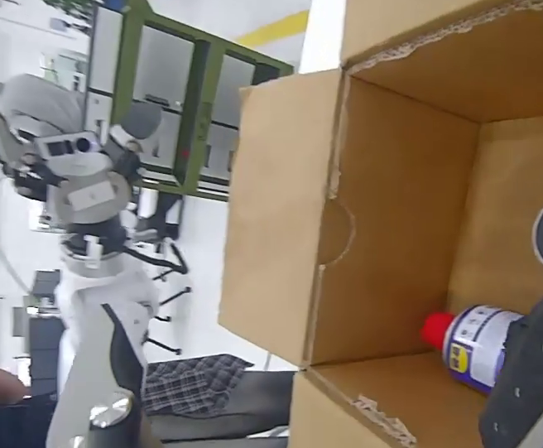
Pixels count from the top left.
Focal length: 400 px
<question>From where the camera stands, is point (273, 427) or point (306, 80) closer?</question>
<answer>point (306, 80)</answer>
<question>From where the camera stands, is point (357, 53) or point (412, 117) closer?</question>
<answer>point (357, 53)</answer>
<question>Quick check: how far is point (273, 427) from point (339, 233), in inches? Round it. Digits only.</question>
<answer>31</answer>
